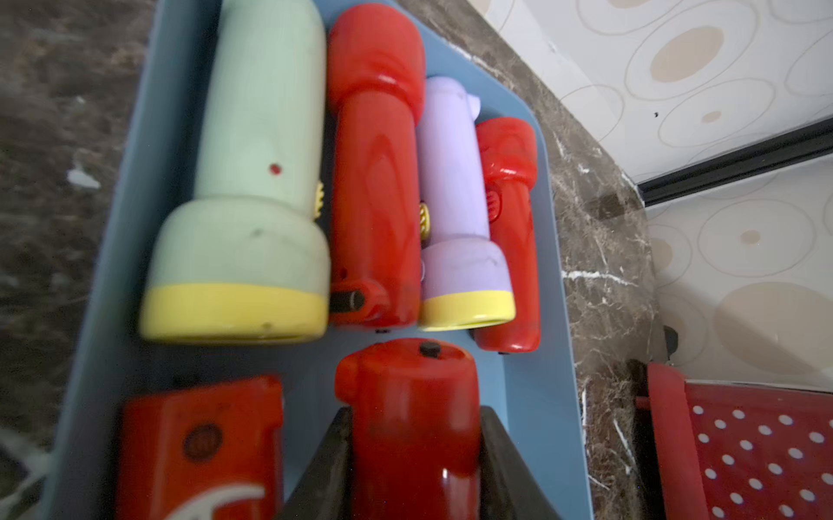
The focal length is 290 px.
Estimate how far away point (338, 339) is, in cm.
12.3
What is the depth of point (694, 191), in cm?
45.1
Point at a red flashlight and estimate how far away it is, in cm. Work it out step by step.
Position in the image: (374, 51)
Edges: (335, 165), (416, 166)
Size in pixels = √((416 - 335)² + (166 - 165)²) = 81 px
Real size ≈ 3.2 cm
Depth = focal length × real size / size in pixels = 290 × 3.2 / 81 = 11.5 cm
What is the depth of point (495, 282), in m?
0.119
